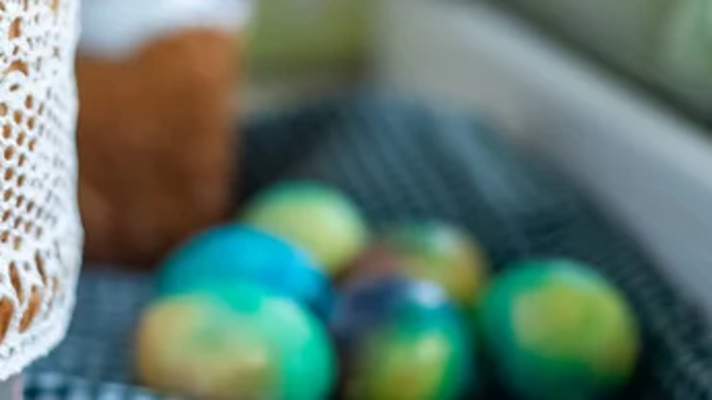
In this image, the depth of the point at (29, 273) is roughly 23 in.
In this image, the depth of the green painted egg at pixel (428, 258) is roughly 31 in.
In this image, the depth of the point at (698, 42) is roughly 32 in.
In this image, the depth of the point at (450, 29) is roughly 41 in.
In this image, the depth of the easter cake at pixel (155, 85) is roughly 34 in.
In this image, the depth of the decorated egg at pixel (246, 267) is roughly 30 in.
